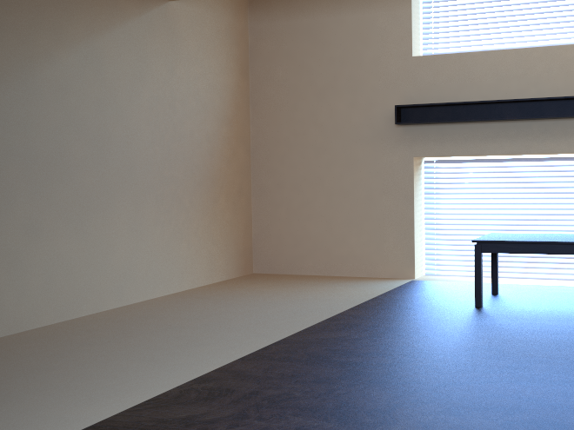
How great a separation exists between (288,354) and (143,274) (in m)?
2.87

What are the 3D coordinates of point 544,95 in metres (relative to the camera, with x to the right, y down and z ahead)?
(2.74, -1.27, 8.02)

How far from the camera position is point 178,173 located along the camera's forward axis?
322 inches

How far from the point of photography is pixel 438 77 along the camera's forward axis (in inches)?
335

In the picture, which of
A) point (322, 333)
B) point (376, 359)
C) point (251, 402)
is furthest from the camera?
point (322, 333)

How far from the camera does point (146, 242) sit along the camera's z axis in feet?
25.2

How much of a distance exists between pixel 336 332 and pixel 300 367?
3.63 feet

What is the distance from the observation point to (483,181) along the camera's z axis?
8704 millimetres

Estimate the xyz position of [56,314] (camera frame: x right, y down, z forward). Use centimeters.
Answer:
(-192, 83, 658)

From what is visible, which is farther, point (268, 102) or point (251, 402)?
point (268, 102)

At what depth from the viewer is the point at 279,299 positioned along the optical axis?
297 inches

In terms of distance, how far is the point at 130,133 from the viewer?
7.45 meters

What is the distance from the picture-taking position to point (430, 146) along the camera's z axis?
860cm

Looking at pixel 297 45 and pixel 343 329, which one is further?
pixel 297 45

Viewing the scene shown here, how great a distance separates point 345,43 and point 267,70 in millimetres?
1062

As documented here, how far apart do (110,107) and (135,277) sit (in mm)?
1637

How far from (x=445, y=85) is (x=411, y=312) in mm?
3025

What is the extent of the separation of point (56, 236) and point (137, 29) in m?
2.25

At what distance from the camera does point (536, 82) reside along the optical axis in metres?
8.06

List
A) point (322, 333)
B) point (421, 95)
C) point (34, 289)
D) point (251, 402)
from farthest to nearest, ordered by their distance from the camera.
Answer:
point (421, 95), point (34, 289), point (322, 333), point (251, 402)

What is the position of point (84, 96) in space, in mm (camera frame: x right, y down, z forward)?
(-1766, -1038, 6877)

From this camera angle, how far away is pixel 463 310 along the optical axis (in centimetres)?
665

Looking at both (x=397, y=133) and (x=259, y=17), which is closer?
(x=397, y=133)
